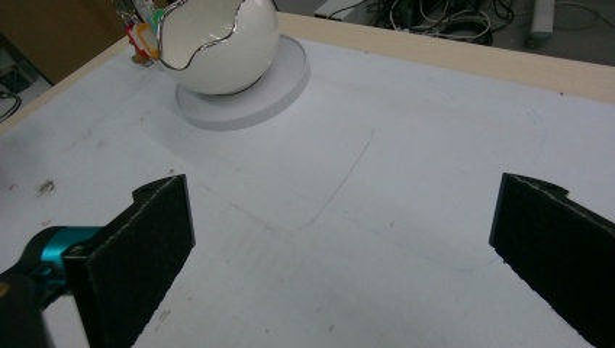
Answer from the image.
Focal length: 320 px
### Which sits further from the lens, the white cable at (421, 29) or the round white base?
the white cable

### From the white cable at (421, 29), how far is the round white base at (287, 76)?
133.3 cm

